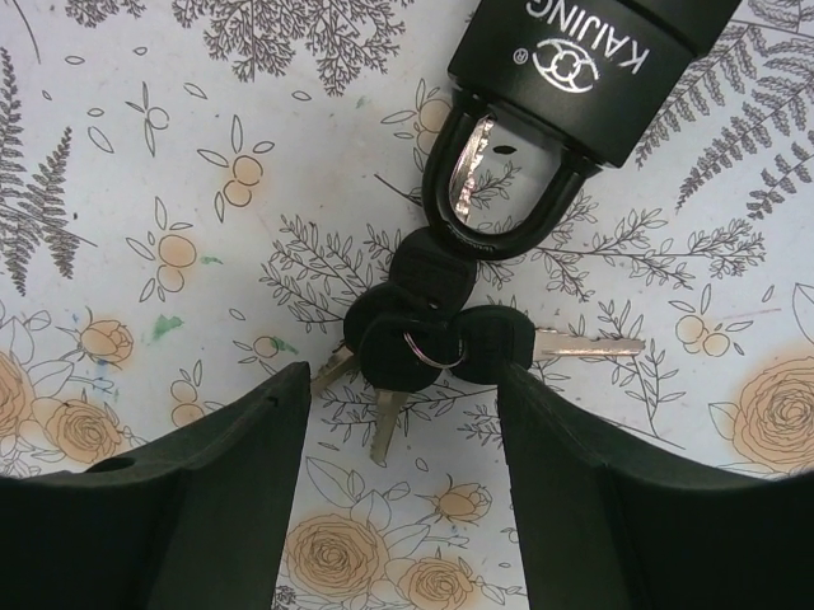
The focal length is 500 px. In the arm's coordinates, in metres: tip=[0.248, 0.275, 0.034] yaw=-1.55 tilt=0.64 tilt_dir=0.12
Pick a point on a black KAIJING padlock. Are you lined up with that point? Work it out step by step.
Black KAIJING padlock: pixel (585, 57)
Where the gripper would land, going straight down: (404, 368)
Error right in the picture ≈ 0.045 m
Error up in the picture ≈ 0.084 m
Picture right, in the arm's axes = (cos(yaw), sin(yaw)) = (cos(-1.55), sin(-1.55)) = (0.021, -1.000)
Picture up, in the arm's axes = (-sin(yaw), cos(yaw)) = (1.000, 0.021)
Move = error right × picture right + error up × picture up = 0.045 × (0.021, -1.000) + 0.084 × (1.000, 0.021) = (0.085, -0.043) m
Target = tip + move = (0.248, 0.275) + (0.085, -0.043) = (0.333, 0.232) m
Distance to move = √(0.085² + (-0.043)²) = 0.095 m
Lined up (within 0.02 m)? 0.095 ≥ 0.02, so no
